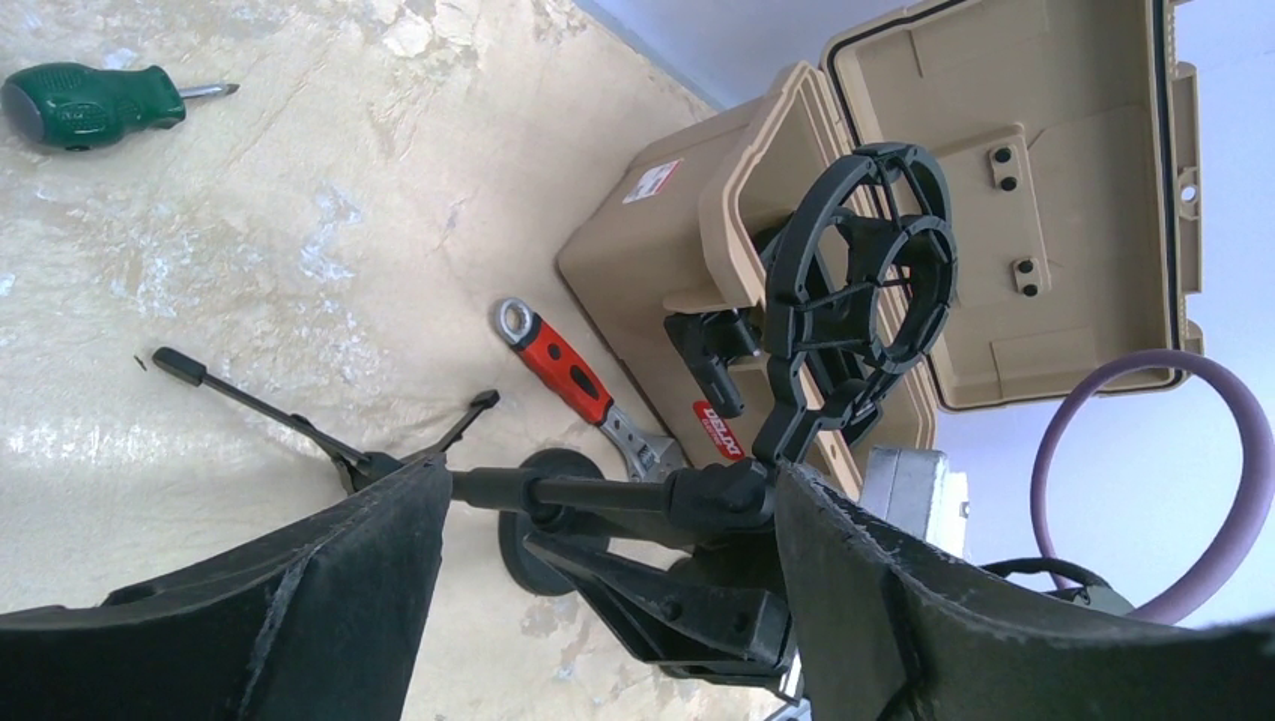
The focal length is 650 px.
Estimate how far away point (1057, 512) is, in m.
0.789
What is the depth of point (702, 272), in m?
0.433
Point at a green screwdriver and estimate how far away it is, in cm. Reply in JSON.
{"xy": [77, 105], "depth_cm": 26.1}
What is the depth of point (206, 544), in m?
0.311
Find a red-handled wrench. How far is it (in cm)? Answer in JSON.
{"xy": [653, 451], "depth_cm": 58.3}
